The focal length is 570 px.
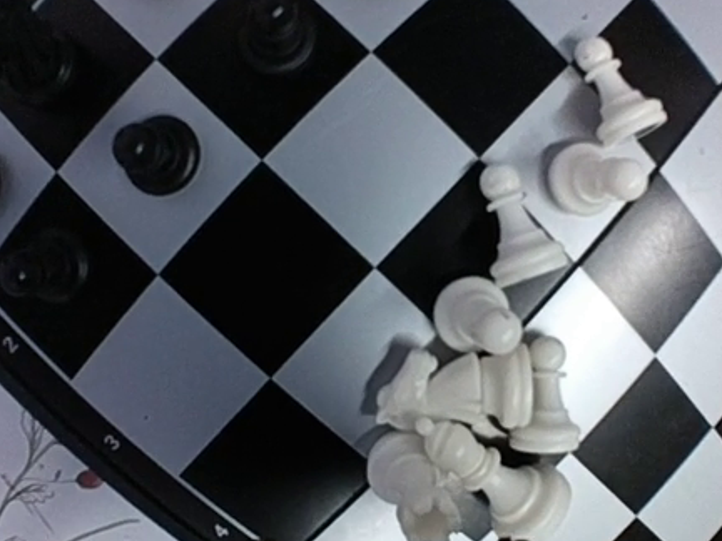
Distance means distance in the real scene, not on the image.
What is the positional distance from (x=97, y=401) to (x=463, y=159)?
0.094 metres

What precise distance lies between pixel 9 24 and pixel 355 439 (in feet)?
0.348

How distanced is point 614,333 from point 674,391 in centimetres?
2.6

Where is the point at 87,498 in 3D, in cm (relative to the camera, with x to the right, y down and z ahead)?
(-7.3, 6.0, 13.1)

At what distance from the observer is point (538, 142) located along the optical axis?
0.116m

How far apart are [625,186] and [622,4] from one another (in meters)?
0.053

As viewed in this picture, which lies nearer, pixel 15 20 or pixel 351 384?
pixel 15 20

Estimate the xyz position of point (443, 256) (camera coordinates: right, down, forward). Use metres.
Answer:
(0.017, -0.003, 0.117)

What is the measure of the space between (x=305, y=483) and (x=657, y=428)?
8.7 cm

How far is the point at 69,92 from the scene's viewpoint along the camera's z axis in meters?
0.105

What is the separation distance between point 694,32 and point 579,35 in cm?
3.5

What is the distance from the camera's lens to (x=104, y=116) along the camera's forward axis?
107mm

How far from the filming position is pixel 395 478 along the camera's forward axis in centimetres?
11.0

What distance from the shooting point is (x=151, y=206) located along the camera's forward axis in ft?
0.361

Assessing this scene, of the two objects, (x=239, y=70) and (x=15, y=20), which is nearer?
(x=15, y=20)

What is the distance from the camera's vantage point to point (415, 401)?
11.1 centimetres

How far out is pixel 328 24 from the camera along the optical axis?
0.360 feet

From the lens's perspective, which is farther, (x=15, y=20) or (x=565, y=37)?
(x=565, y=37)

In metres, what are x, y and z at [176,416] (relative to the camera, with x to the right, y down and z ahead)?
(-0.039, 0.031, 0.115)

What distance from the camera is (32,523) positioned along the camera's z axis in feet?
0.426

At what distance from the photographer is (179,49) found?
0.352 feet
